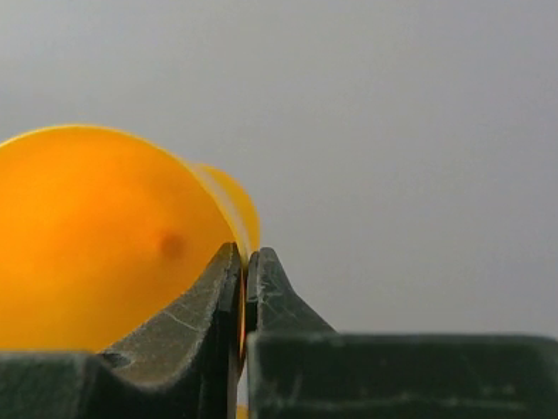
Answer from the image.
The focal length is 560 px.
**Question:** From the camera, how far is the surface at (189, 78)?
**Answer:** 23.9 inches.

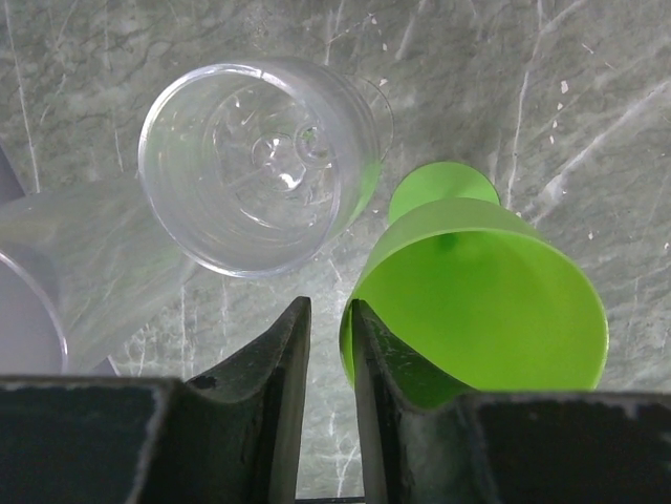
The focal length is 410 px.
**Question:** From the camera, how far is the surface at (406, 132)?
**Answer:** 10.6 inches.

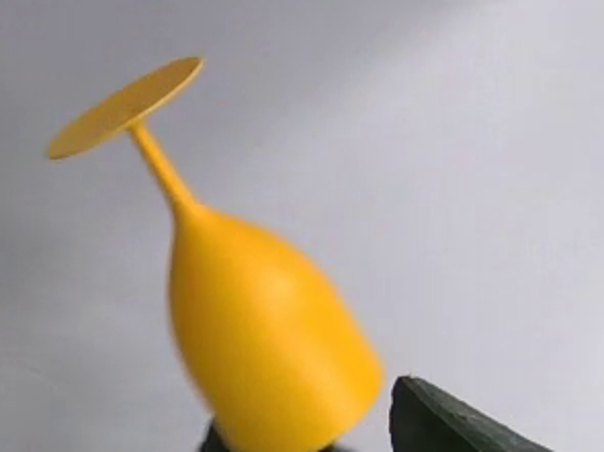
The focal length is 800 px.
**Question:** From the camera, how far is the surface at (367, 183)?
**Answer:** 34.2 inches.

